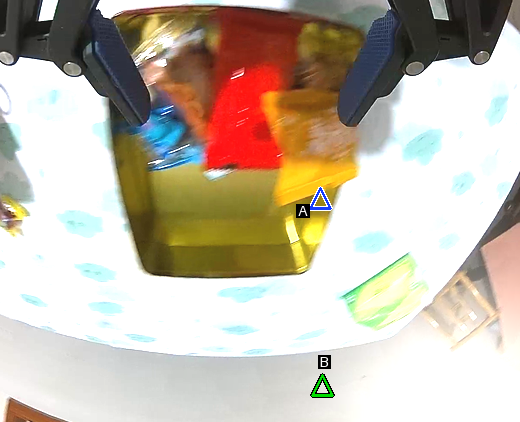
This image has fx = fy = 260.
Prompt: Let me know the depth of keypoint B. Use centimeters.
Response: 104.3

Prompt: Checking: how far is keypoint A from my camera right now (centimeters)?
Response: 24.2

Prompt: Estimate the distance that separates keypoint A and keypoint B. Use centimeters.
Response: 119.2

